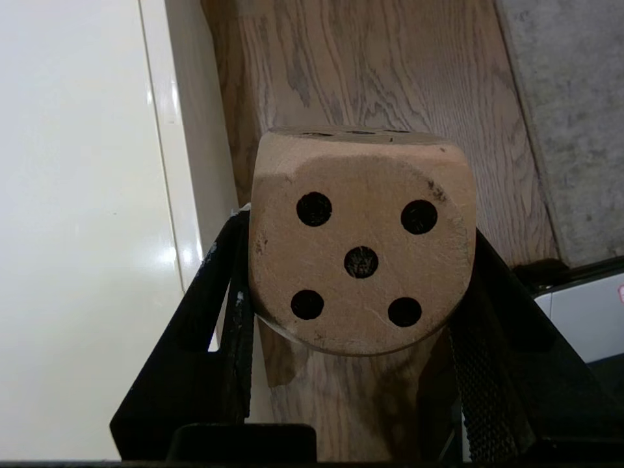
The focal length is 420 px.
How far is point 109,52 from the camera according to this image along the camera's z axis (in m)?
0.30

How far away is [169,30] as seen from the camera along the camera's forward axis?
0.31 metres

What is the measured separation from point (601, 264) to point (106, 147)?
558 mm

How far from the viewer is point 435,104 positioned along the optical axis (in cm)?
73.7

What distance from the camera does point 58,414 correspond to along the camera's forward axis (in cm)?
29.2

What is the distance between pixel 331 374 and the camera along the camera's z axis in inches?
27.75

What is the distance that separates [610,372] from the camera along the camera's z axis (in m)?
0.48

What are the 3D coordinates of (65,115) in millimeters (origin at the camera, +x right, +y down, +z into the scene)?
(-176, -84, 298)

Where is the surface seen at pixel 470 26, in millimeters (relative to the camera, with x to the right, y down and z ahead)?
(270, -358, 746)

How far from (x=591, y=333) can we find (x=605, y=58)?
53.2 cm

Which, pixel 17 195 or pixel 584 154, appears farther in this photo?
pixel 584 154

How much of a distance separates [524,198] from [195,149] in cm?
60.6

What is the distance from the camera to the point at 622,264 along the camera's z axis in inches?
19.86

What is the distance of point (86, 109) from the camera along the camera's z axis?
0.30m

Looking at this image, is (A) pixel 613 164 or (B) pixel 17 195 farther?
(A) pixel 613 164

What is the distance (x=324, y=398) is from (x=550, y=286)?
0.40 metres

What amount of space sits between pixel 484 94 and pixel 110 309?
0.69 m

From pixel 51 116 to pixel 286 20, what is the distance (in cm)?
53.5

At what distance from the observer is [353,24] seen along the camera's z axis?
2.418ft

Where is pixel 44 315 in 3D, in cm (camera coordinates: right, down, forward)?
(-18.9, 5.7, 29.4)

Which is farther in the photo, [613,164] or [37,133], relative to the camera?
[613,164]
